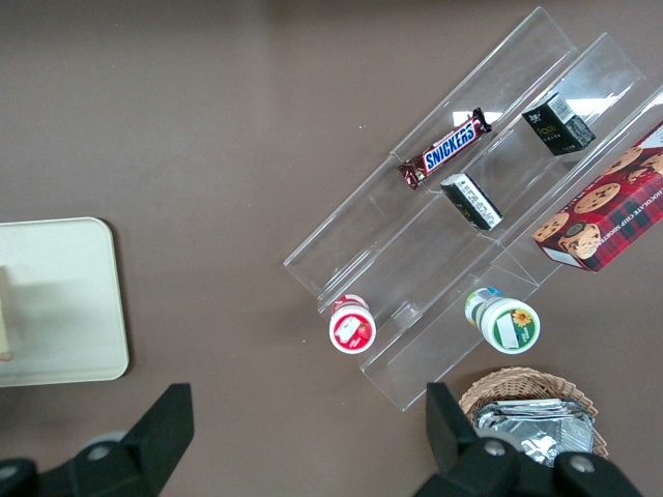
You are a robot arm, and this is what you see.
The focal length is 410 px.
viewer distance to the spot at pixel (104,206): 0.623 m.
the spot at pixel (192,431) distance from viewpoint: 0.145 m.
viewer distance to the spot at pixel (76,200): 0.623 m.
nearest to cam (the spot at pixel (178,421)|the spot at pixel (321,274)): The spot at pixel (178,421).
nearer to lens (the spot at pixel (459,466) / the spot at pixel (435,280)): The spot at pixel (459,466).
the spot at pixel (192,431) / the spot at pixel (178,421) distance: 0.019 m.
